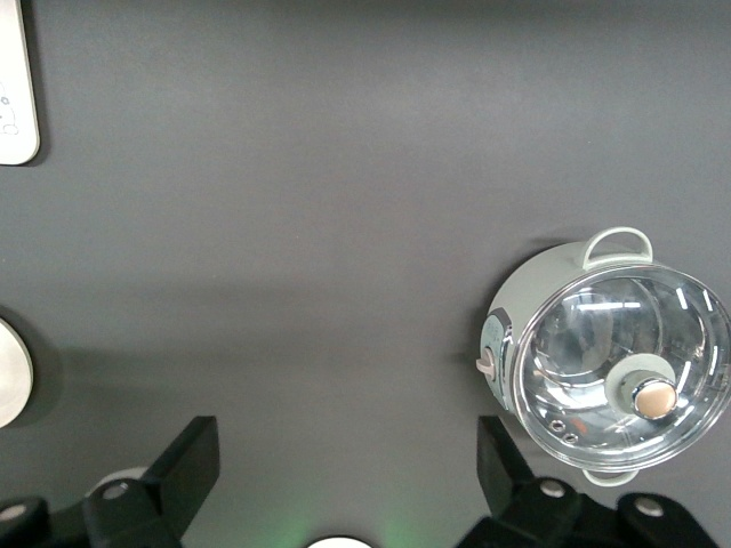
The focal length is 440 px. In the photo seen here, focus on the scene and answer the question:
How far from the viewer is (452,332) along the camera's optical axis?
0.596m

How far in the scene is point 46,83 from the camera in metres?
0.524

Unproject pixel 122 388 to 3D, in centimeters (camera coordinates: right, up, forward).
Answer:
(-34.8, -16.0, 62.1)

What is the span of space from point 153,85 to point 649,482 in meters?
0.872

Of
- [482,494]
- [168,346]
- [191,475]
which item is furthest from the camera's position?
[482,494]

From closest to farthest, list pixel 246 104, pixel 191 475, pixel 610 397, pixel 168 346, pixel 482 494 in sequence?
pixel 191 475, pixel 610 397, pixel 246 104, pixel 168 346, pixel 482 494

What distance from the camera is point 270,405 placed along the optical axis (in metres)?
0.625

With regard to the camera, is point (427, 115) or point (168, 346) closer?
point (427, 115)

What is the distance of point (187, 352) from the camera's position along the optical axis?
606 millimetres

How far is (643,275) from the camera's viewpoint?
46.2cm

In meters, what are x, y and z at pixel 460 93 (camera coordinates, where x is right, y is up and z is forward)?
(0.110, 0.217, 0.522)

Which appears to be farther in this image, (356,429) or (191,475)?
(356,429)

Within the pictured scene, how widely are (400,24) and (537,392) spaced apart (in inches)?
17.75

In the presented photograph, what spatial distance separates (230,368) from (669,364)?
0.544 meters

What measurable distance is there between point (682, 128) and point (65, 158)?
757 millimetres

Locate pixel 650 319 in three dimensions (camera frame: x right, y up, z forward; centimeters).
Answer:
(31.7, -4.9, 49.3)

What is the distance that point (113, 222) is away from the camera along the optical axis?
564mm

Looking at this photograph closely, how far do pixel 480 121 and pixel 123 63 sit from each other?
1.408 ft

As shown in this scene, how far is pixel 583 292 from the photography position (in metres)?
0.496

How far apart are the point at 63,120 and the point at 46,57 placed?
0.231 feet

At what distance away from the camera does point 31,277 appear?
583 mm

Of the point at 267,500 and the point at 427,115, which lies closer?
the point at 427,115

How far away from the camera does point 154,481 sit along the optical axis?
4.54 inches
